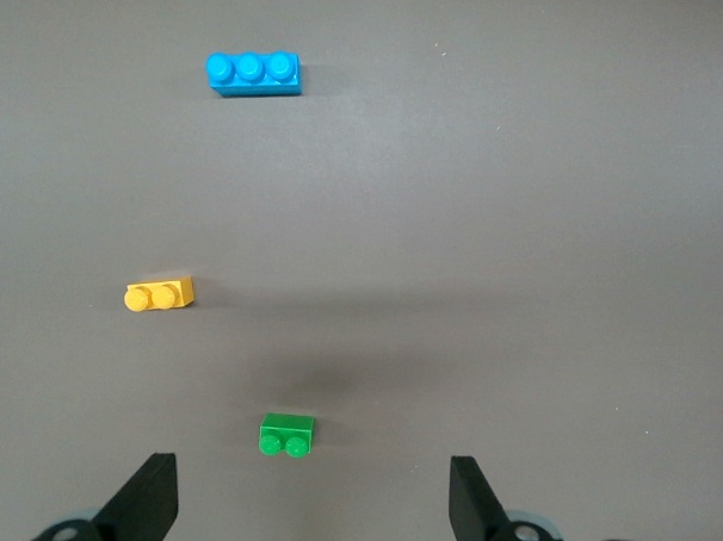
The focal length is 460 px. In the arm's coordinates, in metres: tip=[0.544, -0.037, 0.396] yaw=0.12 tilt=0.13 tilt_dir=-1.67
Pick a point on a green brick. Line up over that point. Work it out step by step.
Green brick: pixel (288, 434)
Where the gripper would land: (345, 269)
Gap right in the picture ≈ -0.072 m
Gap up in the picture ≈ -0.193 m
Picture right, in the arm's axes = (cos(yaw), sin(yaw)) = (cos(0.12), sin(0.12)) = (0.993, 0.120)
Picture up, in the arm's axes = (-sin(yaw), cos(yaw)) = (-0.120, 0.993)
Move = gap right × picture right + gap up × picture up = -0.072 × (0.993, 0.120) + (-0.193) × (-0.120, 0.993) = (-0.048, -0.200) m
New position = tip + move = (0.544, -0.037) + (-0.048, -0.200) = (0.496, -0.237) m
Distance to move = √((-0.048)² + (-0.200)²) = 0.206 m
Lined up already (within 0.02 m)? 0.206 ≥ 0.02, so no
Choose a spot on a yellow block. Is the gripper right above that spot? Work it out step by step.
Yellow block: pixel (158, 293)
Where the gripper would land: (345, 269)
Gap right in the picture ≈ -0.209 m
Gap up in the picture ≈ -0.014 m
Picture right, in the arm's axes = (cos(yaw), sin(yaw)) = (cos(0.12), sin(0.12)) = (0.993, 0.120)
Picture up, in the arm's axes = (-sin(yaw), cos(yaw)) = (-0.120, 0.993)
Move = gap right × picture right + gap up × picture up = -0.209 × (0.993, 0.120) + (-0.014) × (-0.120, 0.993) = (-0.206, -0.039) m
New position = tip + move = (0.544, -0.037) + (-0.206, -0.039) = (0.338, -0.076) m
Distance to move = √((-0.206)² + (-0.039)²) = 0.210 m
Lined up (within 0.02 m)? 0.210 ≥ 0.02, so no
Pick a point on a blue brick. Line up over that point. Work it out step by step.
Blue brick: pixel (253, 73)
Where the gripper would land: (345, 269)
Gap right in the picture ≈ -0.090 m
Gap up in the picture ≈ 0.215 m
Picture right, in the arm's axes = (cos(yaw), sin(yaw)) = (cos(0.12), sin(0.12)) = (0.993, 0.120)
Picture up, in the arm's axes = (-sin(yaw), cos(yaw)) = (-0.120, 0.993)
Move = gap right × picture right + gap up × picture up = -0.090 × (0.993, 0.120) + 0.215 × (-0.120, 0.993) = (-0.115, 0.203) m
New position = tip + move = (0.544, -0.037) + (-0.115, 0.203) = (0.429, 0.166) m
Distance to move = √((-0.115)² + 0.203²) = 0.233 m
Lined up already (within 0.02 m)? 0.233 ≥ 0.02, so no
